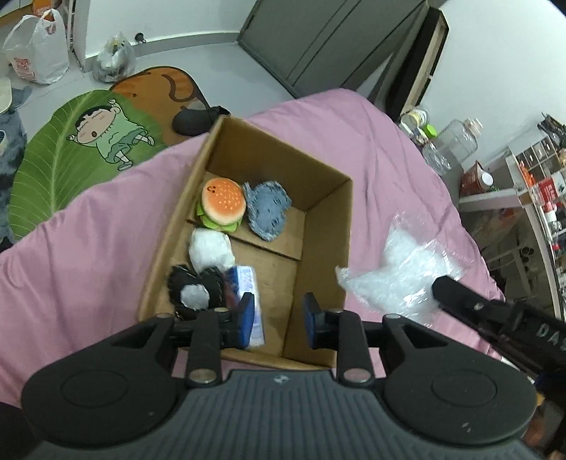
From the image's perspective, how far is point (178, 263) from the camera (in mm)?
252

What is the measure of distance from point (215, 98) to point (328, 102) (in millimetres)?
722

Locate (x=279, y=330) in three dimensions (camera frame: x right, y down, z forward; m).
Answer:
(-0.001, 0.101, 0.269)

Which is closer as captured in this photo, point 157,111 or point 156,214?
point 156,214

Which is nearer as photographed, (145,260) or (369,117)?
(145,260)

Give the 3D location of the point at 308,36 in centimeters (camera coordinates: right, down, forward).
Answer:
(13.6, -98.9, 102.3)

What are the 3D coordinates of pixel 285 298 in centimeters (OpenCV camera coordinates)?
(0.5, 6.9, 28.5)

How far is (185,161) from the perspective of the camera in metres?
0.29

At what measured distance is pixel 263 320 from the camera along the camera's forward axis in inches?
10.48

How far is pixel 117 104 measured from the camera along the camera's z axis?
75.6 cm

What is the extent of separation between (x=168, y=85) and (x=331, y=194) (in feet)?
3.28

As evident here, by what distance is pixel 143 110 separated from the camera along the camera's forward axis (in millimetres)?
805

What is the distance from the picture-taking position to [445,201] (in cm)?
57.0

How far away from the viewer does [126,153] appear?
2.367 ft

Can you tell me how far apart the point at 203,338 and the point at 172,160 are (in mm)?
260

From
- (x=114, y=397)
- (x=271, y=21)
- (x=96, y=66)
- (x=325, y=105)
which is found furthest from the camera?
(x=271, y=21)

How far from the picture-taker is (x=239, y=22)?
1126mm

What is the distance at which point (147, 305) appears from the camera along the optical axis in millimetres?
153

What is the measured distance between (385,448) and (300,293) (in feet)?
0.80

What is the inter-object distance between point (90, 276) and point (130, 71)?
1043 mm

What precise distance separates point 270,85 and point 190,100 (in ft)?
1.62

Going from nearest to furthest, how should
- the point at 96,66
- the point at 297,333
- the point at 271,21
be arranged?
1. the point at 297,333
2. the point at 96,66
3. the point at 271,21
